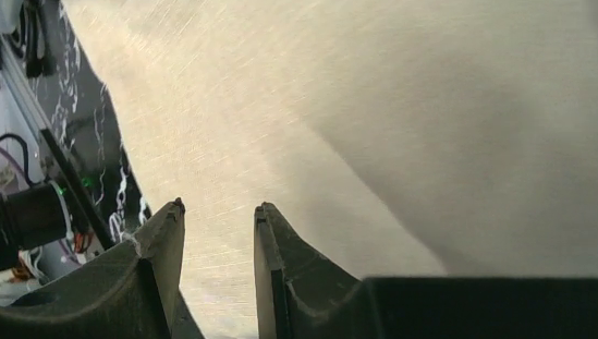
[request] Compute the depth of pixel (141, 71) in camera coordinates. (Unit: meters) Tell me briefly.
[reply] The camera sees pixel (141, 71) at a depth of 0.258 m.
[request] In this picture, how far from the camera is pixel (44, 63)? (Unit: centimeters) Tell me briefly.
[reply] Seen from the camera, pixel (44, 63) lies at a depth of 44.8 cm.
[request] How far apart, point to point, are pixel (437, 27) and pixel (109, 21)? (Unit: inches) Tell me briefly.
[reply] In the real scene, pixel (437, 27) and pixel (109, 21) are separated by 8.2 in, point to point.
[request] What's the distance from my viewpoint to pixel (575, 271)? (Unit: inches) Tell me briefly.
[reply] The distance between the lens and pixel (575, 271) is 5.1 in.
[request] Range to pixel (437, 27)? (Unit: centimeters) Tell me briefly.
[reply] Pixel (437, 27) sits 13.8 cm from the camera.
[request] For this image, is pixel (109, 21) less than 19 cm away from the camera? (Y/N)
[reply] N
